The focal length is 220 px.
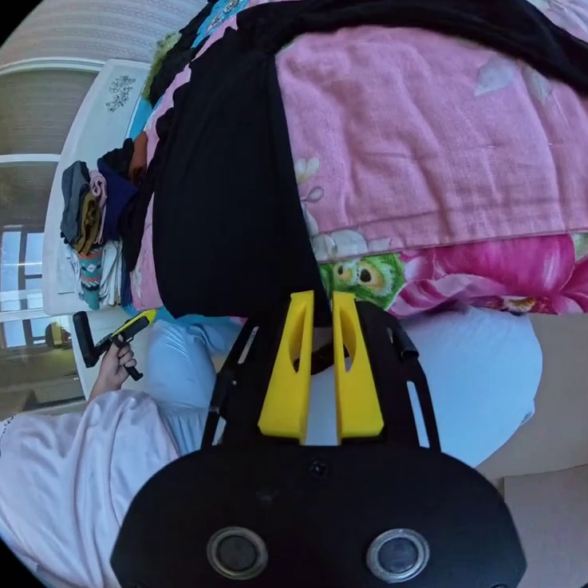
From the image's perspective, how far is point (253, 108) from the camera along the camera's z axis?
23.2 centimetres

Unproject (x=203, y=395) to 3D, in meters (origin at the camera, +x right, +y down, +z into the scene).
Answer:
(-0.247, 0.270, 0.549)

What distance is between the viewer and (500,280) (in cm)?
12.2

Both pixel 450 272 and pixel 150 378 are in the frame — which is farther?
pixel 150 378

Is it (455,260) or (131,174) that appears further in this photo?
(131,174)

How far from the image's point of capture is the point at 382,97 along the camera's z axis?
13.5cm

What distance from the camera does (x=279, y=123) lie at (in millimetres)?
206

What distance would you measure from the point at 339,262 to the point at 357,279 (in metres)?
0.023

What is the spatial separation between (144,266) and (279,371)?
72.2cm

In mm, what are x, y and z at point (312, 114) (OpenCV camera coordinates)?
(15, -183, 186)

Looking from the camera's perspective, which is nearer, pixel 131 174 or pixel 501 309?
pixel 501 309

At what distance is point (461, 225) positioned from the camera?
0.420 ft

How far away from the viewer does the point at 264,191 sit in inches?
9.33

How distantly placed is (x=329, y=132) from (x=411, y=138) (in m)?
0.081

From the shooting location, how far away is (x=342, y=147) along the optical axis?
0.173 metres

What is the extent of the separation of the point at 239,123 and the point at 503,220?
1.044ft

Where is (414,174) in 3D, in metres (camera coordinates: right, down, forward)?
(0.088, -0.089, 0.137)

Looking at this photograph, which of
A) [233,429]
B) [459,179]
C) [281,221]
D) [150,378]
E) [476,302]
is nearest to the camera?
[233,429]

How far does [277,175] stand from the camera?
22.1 centimetres

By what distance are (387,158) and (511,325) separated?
0.190 meters

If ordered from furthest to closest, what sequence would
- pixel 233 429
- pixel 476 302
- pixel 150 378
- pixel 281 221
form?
pixel 150 378 → pixel 281 221 → pixel 476 302 → pixel 233 429

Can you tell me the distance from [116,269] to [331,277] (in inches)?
40.29

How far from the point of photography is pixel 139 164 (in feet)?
2.023
